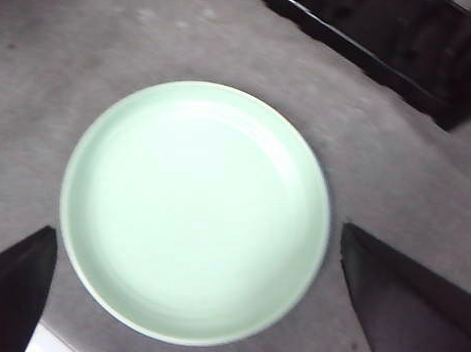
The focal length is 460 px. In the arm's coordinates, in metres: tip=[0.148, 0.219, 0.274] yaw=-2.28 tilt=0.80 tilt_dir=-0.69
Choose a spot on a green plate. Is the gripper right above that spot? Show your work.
Green plate: pixel (195, 208)
Spot straight below the gripper: (203, 304)
Offset right in the picture ~ -0.007 m
Offset up in the picture ~ 0.072 m
Picture right, in the arm's axes = (cos(yaw), sin(yaw)) = (cos(-2.28), sin(-2.28)) = (-0.651, -0.759)
Picture up, in the arm's axes = (-sin(yaw), cos(yaw)) = (0.759, -0.651)
Move = offset right * picture right + offset up * picture up = -0.007 * (-0.651, -0.759) + 0.072 * (0.759, -0.651) = (0.059, -0.042) m
New position = tip + move = (0.148, 0.219) + (0.059, -0.042) = (0.207, 0.177) m
Distance to move = sqrt(0.059**2 + (-0.042)**2) = 0.072 m
Lined up (within 0.02 m)? 0.072 >= 0.02, so no
